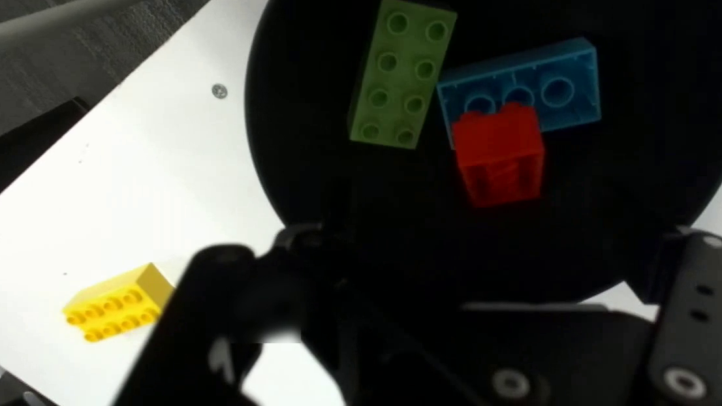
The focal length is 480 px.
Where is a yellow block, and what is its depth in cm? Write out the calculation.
Position in the image: (117, 305)
Opposite edges: (110, 279), (129, 329)
Size in pixels = √((129 − 110)² + (329 − 279)²) = 53 px
True size ≈ 3.4 cm
Depth = focal length × true size / size in pixels = 480 × 3.4 / 53 = 30.8 cm
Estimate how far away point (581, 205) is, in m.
0.22
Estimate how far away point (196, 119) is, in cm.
25.1
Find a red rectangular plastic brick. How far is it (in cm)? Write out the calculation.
Position in the image: (497, 139)
Opposite edges: (458, 162), (543, 146)
Size in pixels = √((543 − 458)² + (162 − 146)²) = 86 px
True size ≈ 3.2 cm
Depth = focal length × true size / size in pixels = 480 × 3.2 / 86 = 17.9 cm
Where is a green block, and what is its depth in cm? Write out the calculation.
Position in the image: (413, 26)
Opposite edges: (380, 144), (420, 4)
Size in pixels = √((420 − 380)² + (144 − 4)²) = 146 px
True size ≈ 5.8 cm
Depth = focal length × true size / size in pixels = 480 × 5.8 / 146 = 19.1 cm
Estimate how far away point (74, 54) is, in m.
1.14
